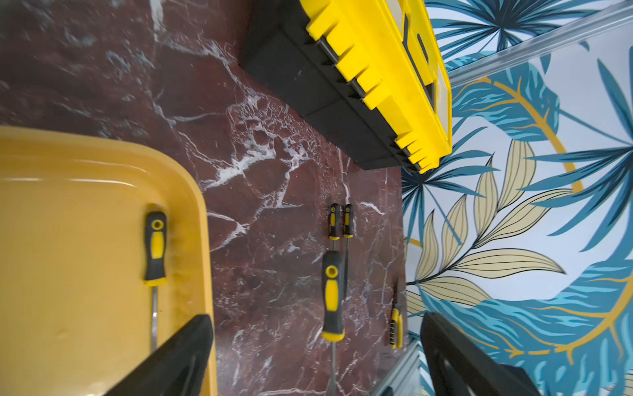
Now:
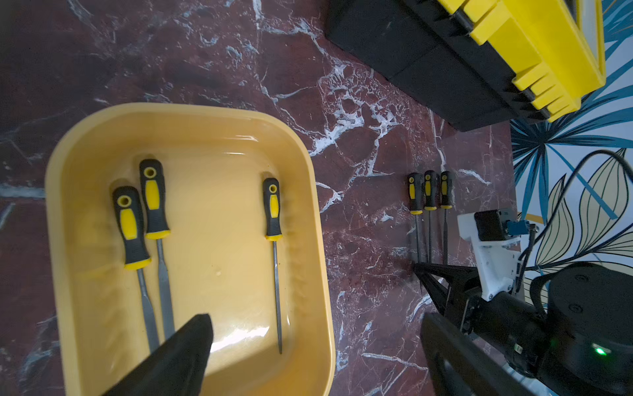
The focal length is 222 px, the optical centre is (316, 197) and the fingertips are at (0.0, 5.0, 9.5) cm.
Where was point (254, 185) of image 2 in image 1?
[136, 219]
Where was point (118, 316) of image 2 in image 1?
out of view
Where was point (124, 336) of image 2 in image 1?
out of view
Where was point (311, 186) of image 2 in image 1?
[200, 224]
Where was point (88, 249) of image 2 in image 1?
out of view
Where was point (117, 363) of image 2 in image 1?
out of view
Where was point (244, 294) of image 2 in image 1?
[104, 356]
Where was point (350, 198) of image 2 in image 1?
[256, 230]
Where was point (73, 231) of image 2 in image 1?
out of view
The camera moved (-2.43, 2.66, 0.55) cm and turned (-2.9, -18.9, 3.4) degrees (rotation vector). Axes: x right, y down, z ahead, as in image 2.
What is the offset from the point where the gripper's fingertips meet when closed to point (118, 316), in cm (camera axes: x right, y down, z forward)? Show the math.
Same point in image 1: out of view, so can't triangulate
Estimated depth ≈ 16.7 cm
Right of the camera ≈ -14.9 cm
Down from the camera ≈ 8.5 cm
From the fingertips = (right, down, depth) − fingertips = (-14.9, 8.5, 16.7) − (0.0, 5.0, 9.5) = (-14.9, 3.5, 7.2) cm
Would the fingertips close on that exact spot? no
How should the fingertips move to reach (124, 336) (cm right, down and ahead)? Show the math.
Same point in image 1: out of view, so can't triangulate
Estimated depth ≈ 17.0 cm
Right of the camera ≈ -14.8 cm
Down from the camera ≈ 10.0 cm
From the fingertips = (right, down, depth) − fingertips = (-14.8, 10.0, 17.0) − (0.0, 5.0, 9.5) = (-14.8, 5.0, 7.5) cm
Would the fingertips close on that exact spot? no
